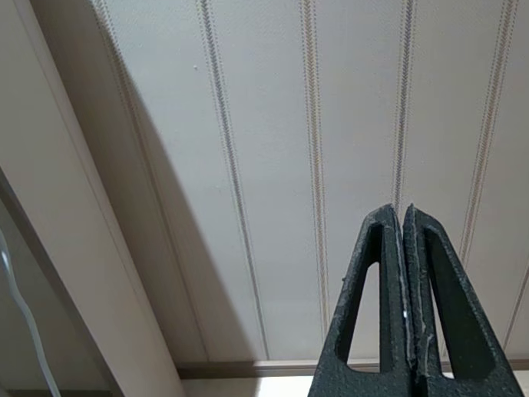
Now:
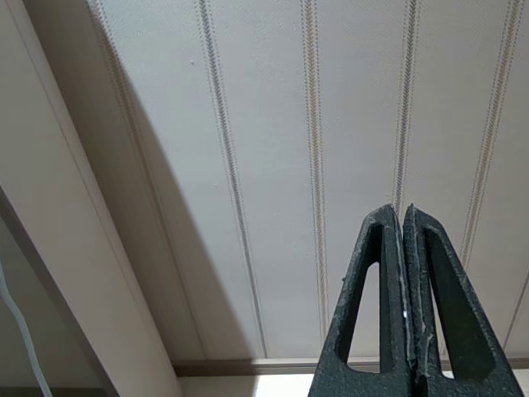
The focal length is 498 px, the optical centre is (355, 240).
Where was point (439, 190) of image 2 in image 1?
[437, 191]
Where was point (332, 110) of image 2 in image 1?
[332, 113]
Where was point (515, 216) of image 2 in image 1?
[512, 216]
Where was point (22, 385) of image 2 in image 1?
[32, 387]
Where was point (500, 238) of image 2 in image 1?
[499, 238]
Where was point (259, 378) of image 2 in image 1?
[262, 380]
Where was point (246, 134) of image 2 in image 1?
[248, 137]
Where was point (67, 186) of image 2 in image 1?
[74, 188]
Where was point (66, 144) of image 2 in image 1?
[73, 147]
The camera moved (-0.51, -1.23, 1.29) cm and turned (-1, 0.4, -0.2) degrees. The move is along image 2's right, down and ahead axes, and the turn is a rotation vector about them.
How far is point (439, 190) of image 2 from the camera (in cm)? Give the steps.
In image 1: (437, 191)
Lens distortion: small
Corrected for the turn = (437, 191) rotated by (1, -0.4, 0.2) degrees = (434, 183)
Shift in y = 183 - 190 = -7 px, too small to triangulate
Depth by eye ≈ 69.9 cm
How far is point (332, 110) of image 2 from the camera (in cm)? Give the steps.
In image 1: (332, 113)
Lens distortion: small
Corrected for the turn = (332, 113) rotated by (1, -0.4, 0.2) degrees = (329, 104)
Shift in y = 104 - 110 = -6 px, too small to triangulate
Depth by eye ≈ 62.1 cm
